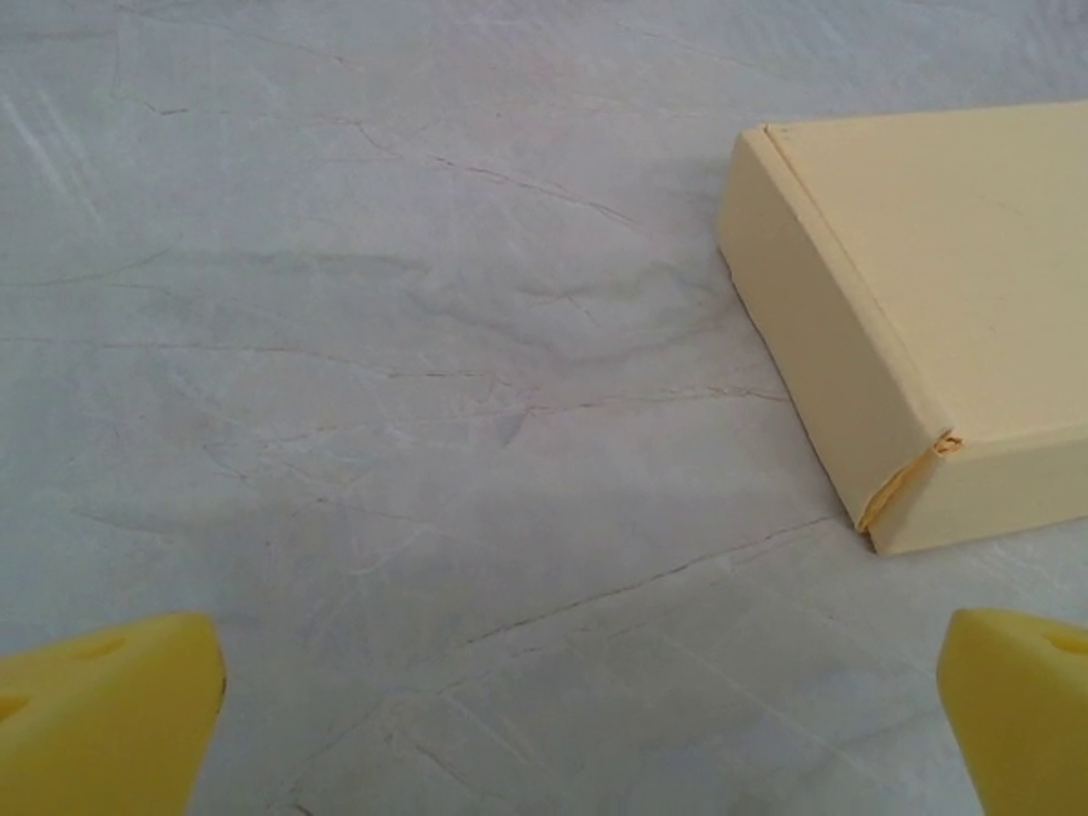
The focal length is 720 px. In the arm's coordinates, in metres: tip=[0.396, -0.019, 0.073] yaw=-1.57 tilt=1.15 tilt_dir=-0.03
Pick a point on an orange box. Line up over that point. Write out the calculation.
Orange box: at (968, 307)
Going straight down, the gripper lands at: (557, 751)
Offset right in the image ≈ 0.086 m
Offset up in the image ≈ 0.079 m
Image right, in the arm's axes = (cos(yaw), sin(yaw)) = (cos(-1.57), sin(-1.57)) = (0.001, -1.000)
Image up, in the arm's axes = (-sin(yaw), cos(yaw)) = (1.000, 0.001)
Move = offset right · image right + offset up · image up = 0.086 · (0.001, -1.000) + 0.079 · (1.000, 0.001) = (0.079, -0.086) m
Target = tip + move = (0.396, -0.019) + (0.079, -0.086) = (0.475, -0.105) m
Length of the move = √(0.079² + (-0.086)²) = 0.117 m
Lined up already (within 0.02 m)? 0.117 ≥ 0.02, so no
